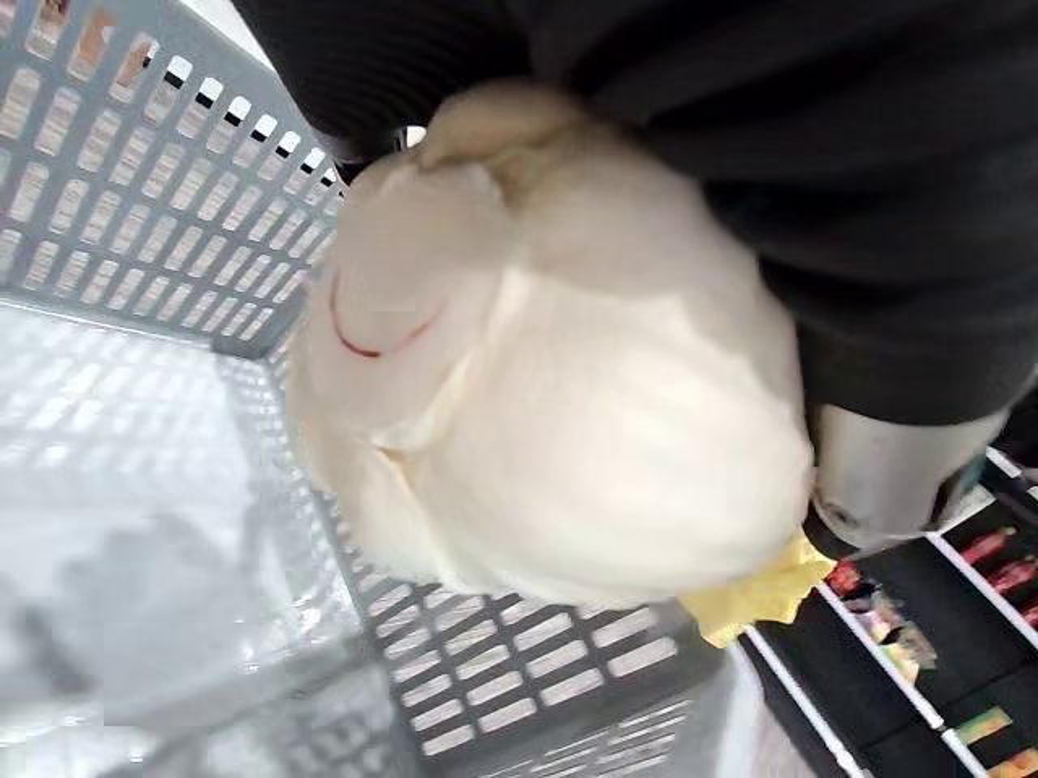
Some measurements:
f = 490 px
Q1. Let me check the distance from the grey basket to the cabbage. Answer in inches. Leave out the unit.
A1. 10.7

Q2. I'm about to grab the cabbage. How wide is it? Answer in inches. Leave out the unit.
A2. 3.2

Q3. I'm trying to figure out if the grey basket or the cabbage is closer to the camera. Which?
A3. cabbage

